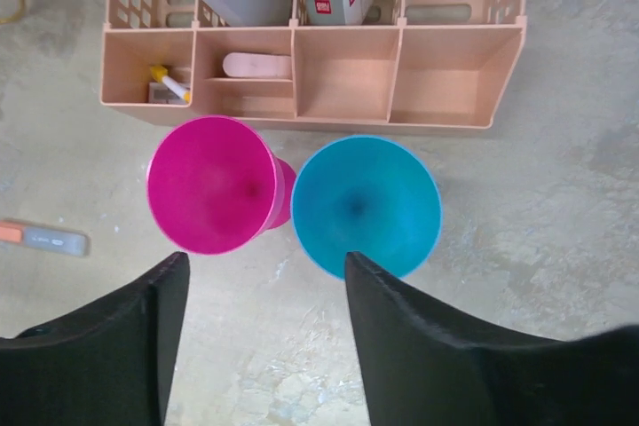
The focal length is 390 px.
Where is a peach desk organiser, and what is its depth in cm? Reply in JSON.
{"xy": [408, 75], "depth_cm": 36.2}
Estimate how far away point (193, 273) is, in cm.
41.1
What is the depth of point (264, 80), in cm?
32.8
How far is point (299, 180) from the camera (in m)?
0.223
